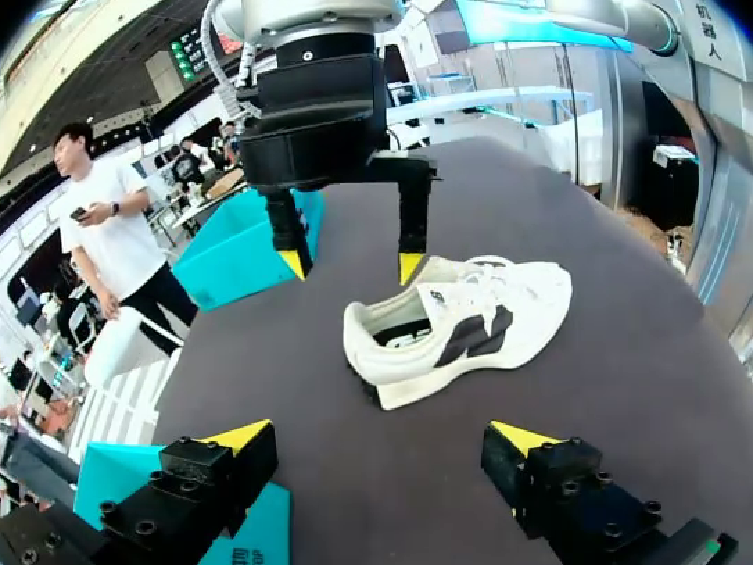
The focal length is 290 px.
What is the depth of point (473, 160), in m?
0.768
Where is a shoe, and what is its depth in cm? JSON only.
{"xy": [474, 314], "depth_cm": 27.6}
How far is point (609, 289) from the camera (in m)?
0.334
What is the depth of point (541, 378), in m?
0.292
